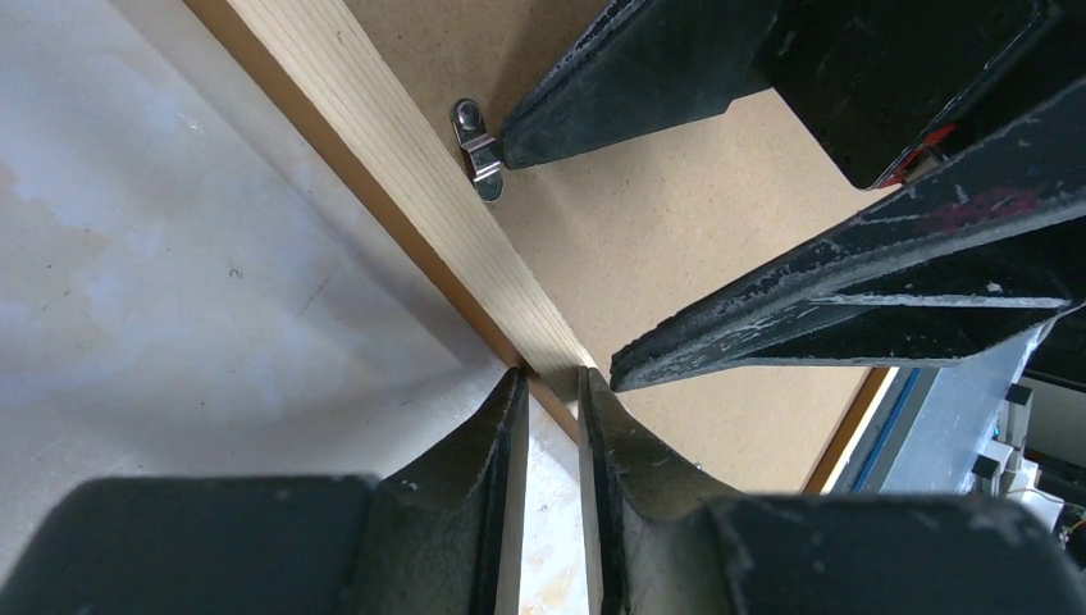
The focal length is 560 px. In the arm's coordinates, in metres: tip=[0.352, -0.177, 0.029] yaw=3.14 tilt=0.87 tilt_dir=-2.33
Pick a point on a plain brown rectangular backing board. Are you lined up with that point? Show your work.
Plain brown rectangular backing board: pixel (639, 223)
Spot straight below the gripper: (552, 379)
Gap right in the image ~ 0.038 m
Gap up in the image ~ 0.038 m
Image right, in the arm's axes = (cos(yaw), sin(yaw)) = (cos(3.14), sin(3.14)) = (-1.000, 0.002)
Image up, in the arm's axes = (-sin(yaw), cos(yaw)) = (-0.002, -1.000)
Move = gap right * image right + gap up * image up = 0.038 * (-1.000, 0.002) + 0.038 * (-0.002, -1.000) = (-0.038, -0.038) m
Goal = tip + move = (0.352, -0.177) + (-0.038, -0.038) = (0.314, -0.215) m
Distance to move = sqrt((-0.038)**2 + (-0.038)**2) = 0.054 m
Lined up (within 0.02 m)? 0.054 >= 0.02, so no
